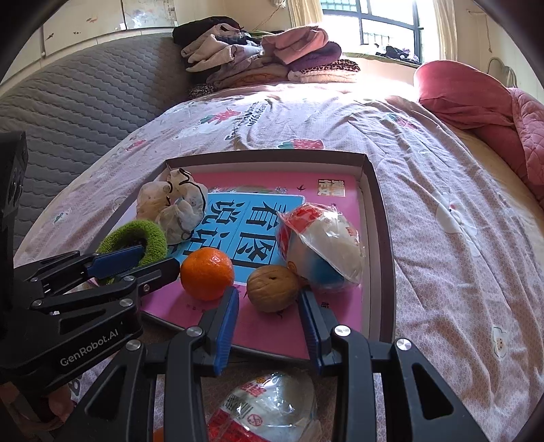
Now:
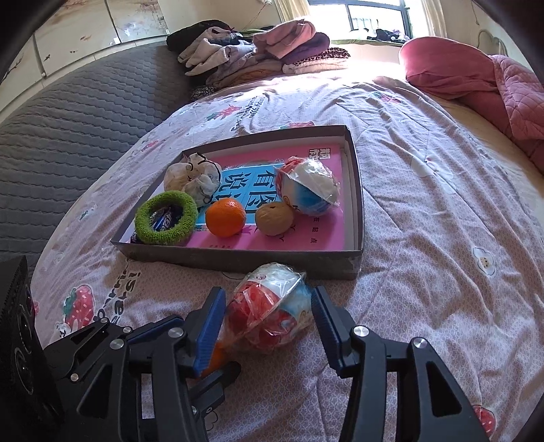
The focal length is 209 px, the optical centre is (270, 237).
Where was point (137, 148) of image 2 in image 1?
[123, 146]
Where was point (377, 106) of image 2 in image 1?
[393, 131]
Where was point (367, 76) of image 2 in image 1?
[378, 93]
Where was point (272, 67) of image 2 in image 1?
[277, 72]
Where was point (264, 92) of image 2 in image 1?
[266, 99]
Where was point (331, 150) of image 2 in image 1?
[346, 183]
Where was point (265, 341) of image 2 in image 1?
out of view
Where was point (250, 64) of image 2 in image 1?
[254, 67]
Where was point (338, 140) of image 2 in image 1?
[354, 171]
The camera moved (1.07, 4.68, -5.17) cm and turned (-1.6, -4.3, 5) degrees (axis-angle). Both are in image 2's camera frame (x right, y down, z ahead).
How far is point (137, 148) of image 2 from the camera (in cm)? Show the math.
Match in image 1: (123, 146)
Lens distortion: too large to triangulate
Estimated depth ~ 59.3 cm
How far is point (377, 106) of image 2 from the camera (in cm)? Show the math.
Match in image 1: (393, 131)
Lens distortion: too large to triangulate
Estimated depth ~ 34.2 cm
